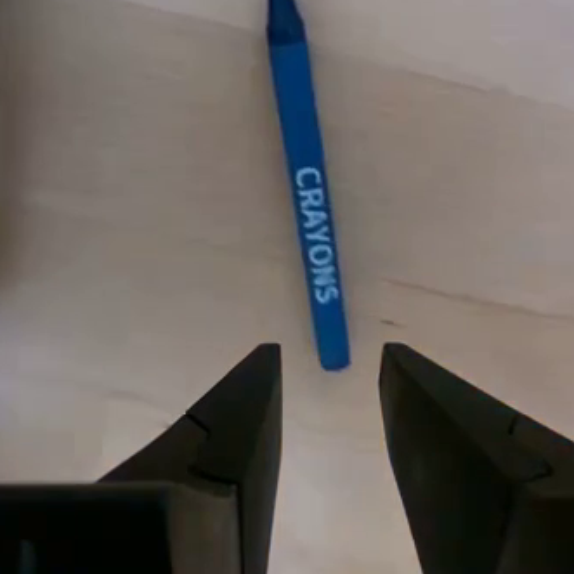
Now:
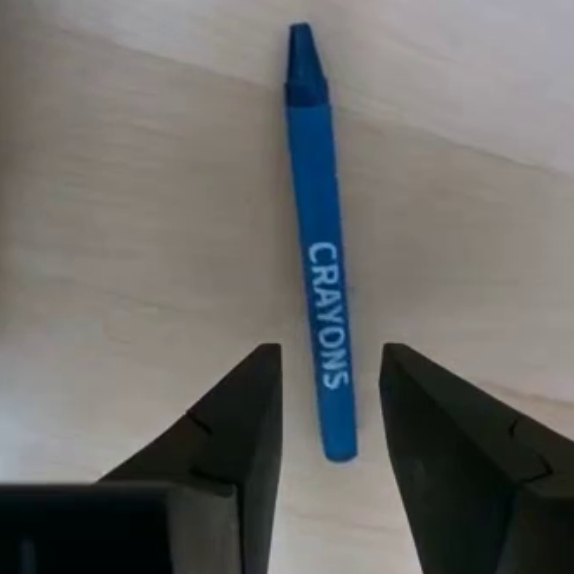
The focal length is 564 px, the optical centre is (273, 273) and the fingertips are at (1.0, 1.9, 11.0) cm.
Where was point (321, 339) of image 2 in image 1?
[311, 257]
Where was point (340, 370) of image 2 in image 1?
[330, 285]
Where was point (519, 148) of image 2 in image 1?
[481, 76]
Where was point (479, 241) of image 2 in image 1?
[451, 164]
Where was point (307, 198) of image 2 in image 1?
[291, 129]
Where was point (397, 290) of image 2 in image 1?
[378, 211]
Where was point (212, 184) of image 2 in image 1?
[208, 122]
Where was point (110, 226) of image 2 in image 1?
[117, 165]
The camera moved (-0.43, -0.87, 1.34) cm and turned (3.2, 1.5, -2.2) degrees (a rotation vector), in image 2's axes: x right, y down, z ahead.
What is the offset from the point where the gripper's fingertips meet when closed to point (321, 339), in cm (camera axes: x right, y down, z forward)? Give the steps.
Same point in image 1: (311, 257)
Lens distortion: small
Without the rotation = (311, 257) rotated by (-3.2, -1.5, 2.2) degrees = (296, 290)
Disparity in y = 290 − 339 = -49 px
Pixels from centre = 290 − 273 = 17 px
Depth = (focal length × move down − pixels from centre × move ahead) ÷ disparity = (564 × (-0.87) − 17 × 1.34) ÷ (-49) = (-490.68 − 22.78) ÷ (-49) = -513.46 ÷ (-49) = 10.5 cm
Right of the camera = (x − centre x) × depth ÷ focal length = (321 − 273) × 10.5 ÷ 564 = 0.9 cm
Down from the camera = (y − centre y) × depth ÷ focal length = (339 − 273) × 10.5 ÷ 564 = 1.2 cm
From the fingertips = (right, down, depth) − fingertips = (0.9, 1.2, 10.5) − (1.0, 1.9, 11.0) = (-0.1, -0.7, -0.5) cm
Between the fingers? yes
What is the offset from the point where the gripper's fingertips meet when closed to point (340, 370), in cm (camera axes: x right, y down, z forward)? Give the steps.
Same point in image 1: (330, 285)
Lens distortion: small
Without the rotation = (330, 285) rotated by (-3.2, -1.5, 2.2) degrees = (314, 318)
Disparity in y = 318 − 370 = -52 px
Pixels from centre = 318 − 273 = 45 px
Depth = (focal length × move down − pixels from centre × move ahead) ÷ disparity = (564 × (-0.87) − 45 × 1.34) ÷ (-52) = (-490.68 − 60.3) ÷ (-52) = -550.98 ÷ (-52) = 10.6 cm
Right of the camera = (x − centre x) × depth ÷ focal length = (340 − 273) × 10.6 ÷ 564 = 1.3 cm
Down from the camera = (y − centre y) × depth ÷ focal length = (370 − 273) × 10.6 ÷ 564 = 1.8 cm
From the fingertips = (right, down, depth) − fingertips = (1.3, 1.8, 10.6) − (1.0, 1.9, 11.0) = (0.3, -0.1, -0.4) cm
Between the fingers? yes
